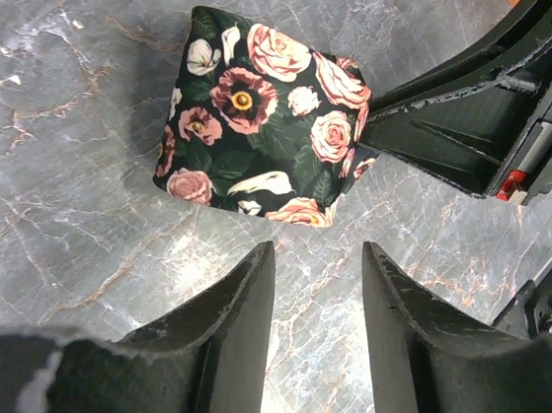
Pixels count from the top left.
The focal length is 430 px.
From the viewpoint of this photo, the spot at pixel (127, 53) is eighteen centimetres away.
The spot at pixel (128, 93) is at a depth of eighteen centimetres.
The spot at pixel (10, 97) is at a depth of sixteen centimetres.
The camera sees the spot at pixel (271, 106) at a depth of sixteen centimetres.
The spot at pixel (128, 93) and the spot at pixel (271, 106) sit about seven centimetres from each other.
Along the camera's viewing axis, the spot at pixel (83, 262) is eighteen centimetres out.
